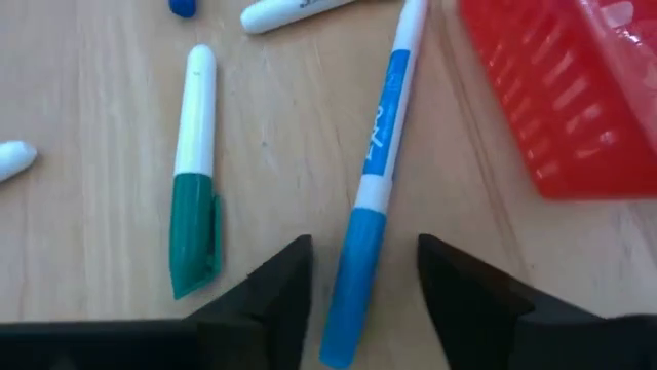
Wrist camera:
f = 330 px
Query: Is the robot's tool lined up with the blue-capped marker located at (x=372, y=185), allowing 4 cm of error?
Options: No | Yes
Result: Yes
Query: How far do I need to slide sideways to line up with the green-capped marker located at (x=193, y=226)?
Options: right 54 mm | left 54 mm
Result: left 54 mm
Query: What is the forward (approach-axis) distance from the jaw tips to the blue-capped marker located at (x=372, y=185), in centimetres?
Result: 0.6 cm.
